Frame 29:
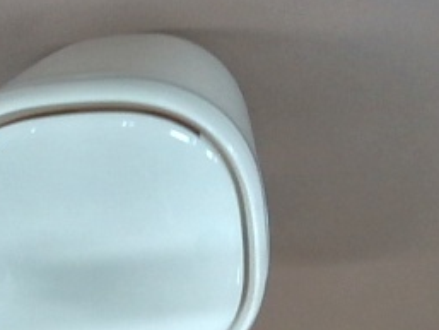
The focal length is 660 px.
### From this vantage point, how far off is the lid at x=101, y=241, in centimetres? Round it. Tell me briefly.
About 25 centimeters from the camera.

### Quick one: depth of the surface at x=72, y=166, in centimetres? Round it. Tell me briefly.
Somewhere near 24 centimeters.

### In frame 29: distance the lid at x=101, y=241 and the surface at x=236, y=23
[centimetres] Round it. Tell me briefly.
approx 15 centimeters

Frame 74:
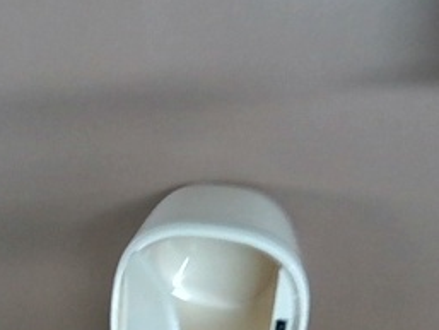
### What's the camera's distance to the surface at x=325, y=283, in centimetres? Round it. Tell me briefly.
It's roughly 57 centimeters from the lens.

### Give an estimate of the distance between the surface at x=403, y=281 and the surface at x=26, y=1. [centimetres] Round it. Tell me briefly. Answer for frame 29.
Looks like 27 centimeters.

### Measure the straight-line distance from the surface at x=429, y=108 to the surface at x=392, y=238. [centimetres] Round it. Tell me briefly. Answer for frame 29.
Approximately 8 centimeters.

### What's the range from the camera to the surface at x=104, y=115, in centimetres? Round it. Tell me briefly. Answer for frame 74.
The depth is 55 centimeters.

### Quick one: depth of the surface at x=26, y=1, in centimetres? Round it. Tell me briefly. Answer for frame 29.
It's 34 centimeters away.

